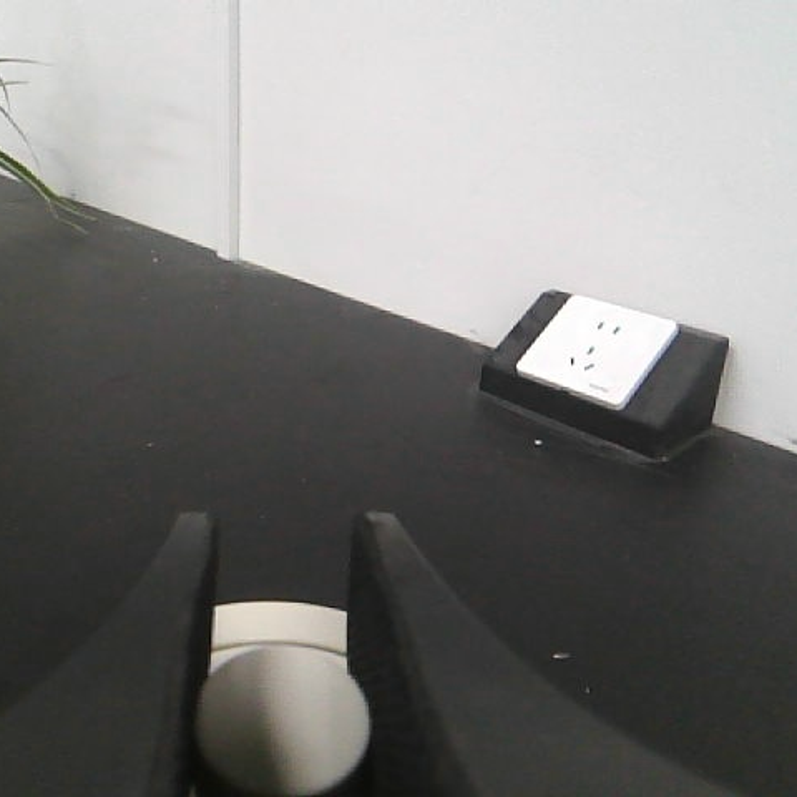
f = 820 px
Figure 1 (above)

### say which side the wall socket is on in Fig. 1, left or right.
Right.

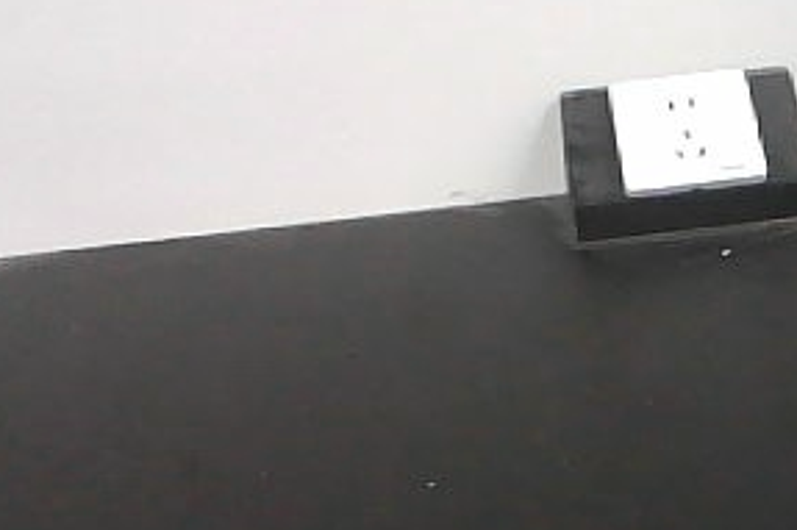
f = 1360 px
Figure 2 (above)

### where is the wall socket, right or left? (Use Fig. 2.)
Right.

